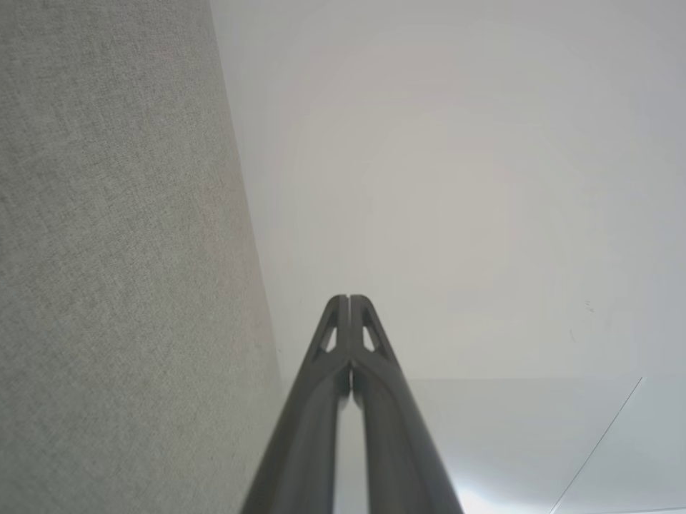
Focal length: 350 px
> I need to know: is the point at (160, 323) over 20 inches from the camera?
no
> From where the camera stands, is the point at (249, 283) or the point at (23, 48) closer?
the point at (23, 48)
> If I'm looking through this camera, how far away is the grey table fabric at pixel (63, 250)?
6.3 inches
